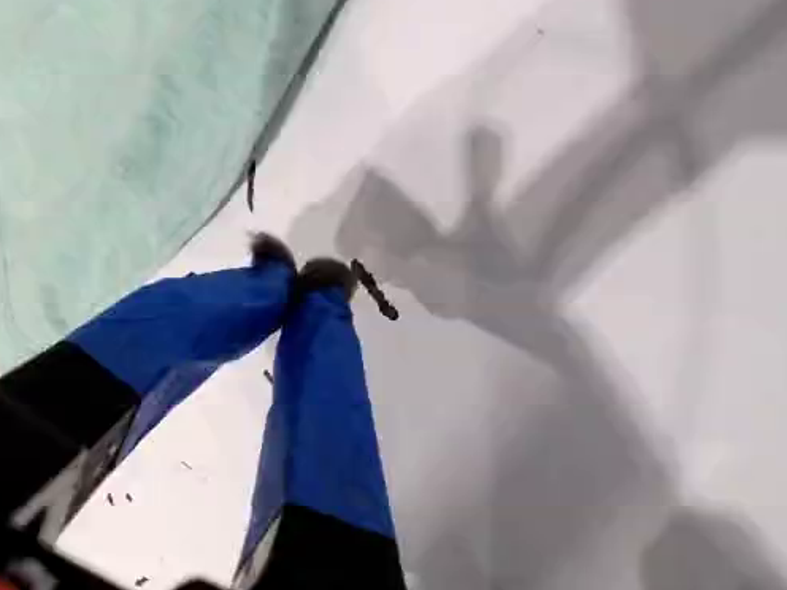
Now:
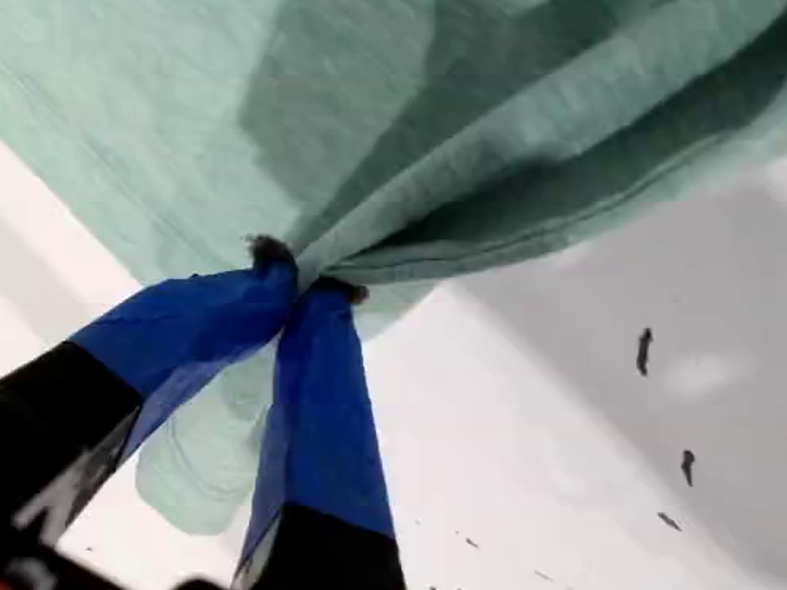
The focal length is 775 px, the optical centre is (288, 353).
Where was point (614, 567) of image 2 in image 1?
[234, 448]
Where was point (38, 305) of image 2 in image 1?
out of view
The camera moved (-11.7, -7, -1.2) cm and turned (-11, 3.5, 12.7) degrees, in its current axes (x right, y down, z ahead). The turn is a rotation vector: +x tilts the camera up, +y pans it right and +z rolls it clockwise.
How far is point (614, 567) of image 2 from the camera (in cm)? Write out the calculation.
Match in image 1: (234, 448)
Lens distortion: small
Corrected for the turn = (234, 448) rotated by (11, -3.5, -12.7) degrees = (193, 315)
Parallax in x = 193 - 614 = -421 px
Pixels from centre = 193 - 288 = -95 px
Depth = (focal length * move right - pixels from centre * move ahead) / parallax = (775 * (-11.7) - (-95) * (-1.2)) / (-421) = (-9067.5 - 114) / (-421) = -9181.5 / (-421) = 21.8 cm
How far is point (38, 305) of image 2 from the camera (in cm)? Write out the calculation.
Match in image 1: out of view, so can't triangulate
Depth by eye: about 28.5 cm
